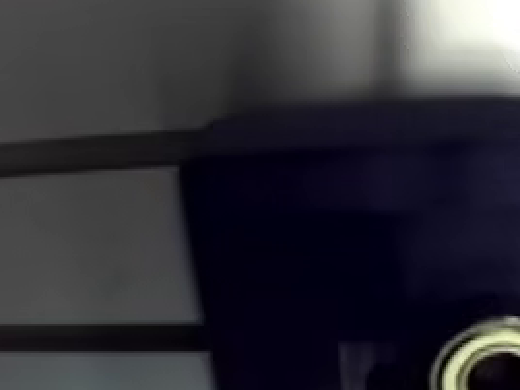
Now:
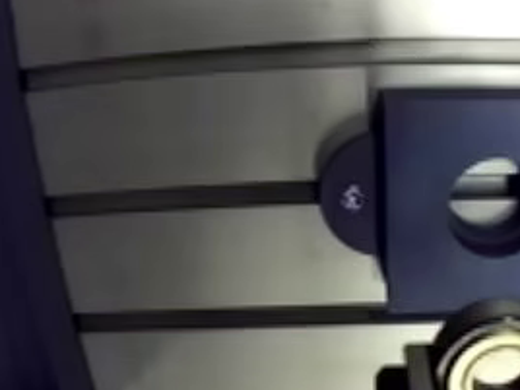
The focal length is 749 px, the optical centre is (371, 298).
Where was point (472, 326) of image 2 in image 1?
moved
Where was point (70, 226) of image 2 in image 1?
out of view
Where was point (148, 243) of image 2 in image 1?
out of view
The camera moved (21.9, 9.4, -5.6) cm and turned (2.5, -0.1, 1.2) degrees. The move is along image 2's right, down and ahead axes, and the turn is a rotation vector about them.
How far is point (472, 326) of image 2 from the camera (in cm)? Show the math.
In image 1: it moved, so can't triangulate
Depth ≈ 17.1 cm
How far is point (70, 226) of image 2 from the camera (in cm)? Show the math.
In image 1: out of view, so can't triangulate
Depth ≈ 26.9 cm
